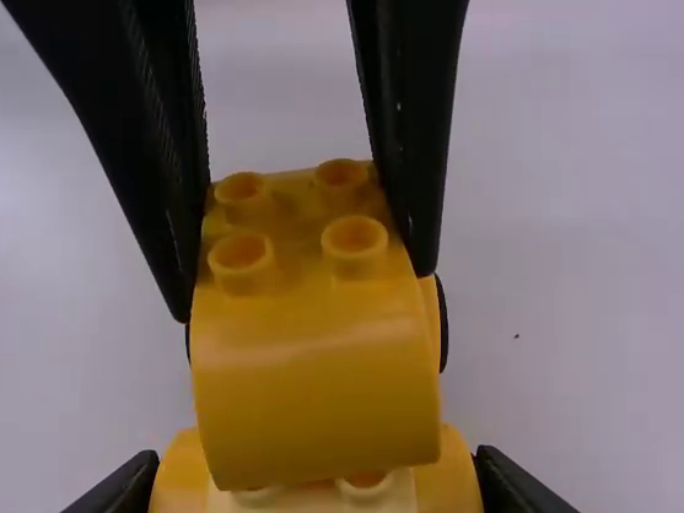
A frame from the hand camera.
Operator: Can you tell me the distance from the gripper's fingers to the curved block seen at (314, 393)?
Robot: 0.038 meters
